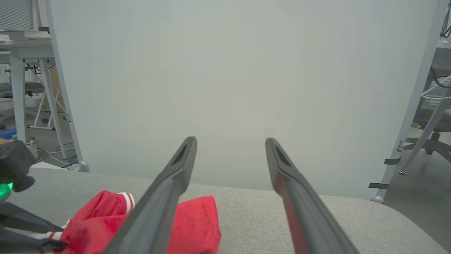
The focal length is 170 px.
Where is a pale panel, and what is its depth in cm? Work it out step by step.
Location: (240, 88)
Edges: (69, 100), (408, 100)
Apparent span = 408 − 69 = 339 px
Actual span ≈ 117.3 cm
Distance = focal length × actual span ÷ apparent span = 170 × 117.3 ÷ 339 = 58.8 cm
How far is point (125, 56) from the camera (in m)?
0.581
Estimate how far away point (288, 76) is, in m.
0.519
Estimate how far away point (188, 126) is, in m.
0.620
